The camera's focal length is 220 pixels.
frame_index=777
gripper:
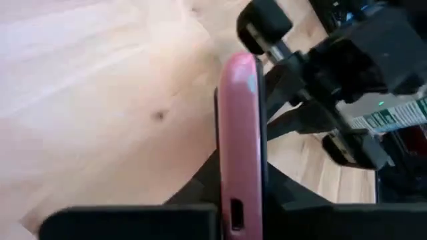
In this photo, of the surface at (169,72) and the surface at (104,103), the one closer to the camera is the surface at (104,103).
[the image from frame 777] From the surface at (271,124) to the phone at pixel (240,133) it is 14cm.
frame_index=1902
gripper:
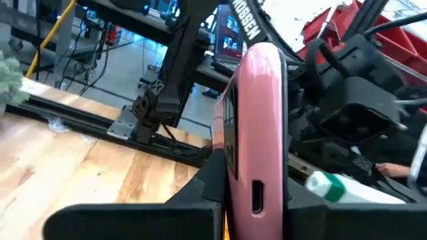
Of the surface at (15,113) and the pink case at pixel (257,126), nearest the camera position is the pink case at pixel (257,126).
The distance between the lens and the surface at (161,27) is 73cm.
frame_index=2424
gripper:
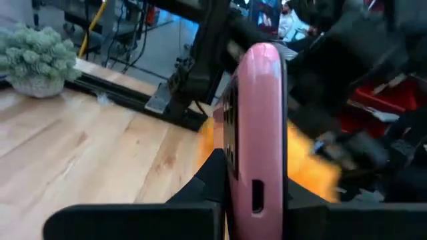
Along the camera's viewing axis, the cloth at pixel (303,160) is 13cm out.
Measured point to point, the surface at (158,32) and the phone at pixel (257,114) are 414cm apart.
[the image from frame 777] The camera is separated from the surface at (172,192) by 15cm.
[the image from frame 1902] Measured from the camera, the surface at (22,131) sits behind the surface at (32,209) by 12cm.
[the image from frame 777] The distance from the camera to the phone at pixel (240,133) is 6cm.
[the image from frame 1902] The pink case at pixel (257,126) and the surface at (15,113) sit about 60cm from each other.
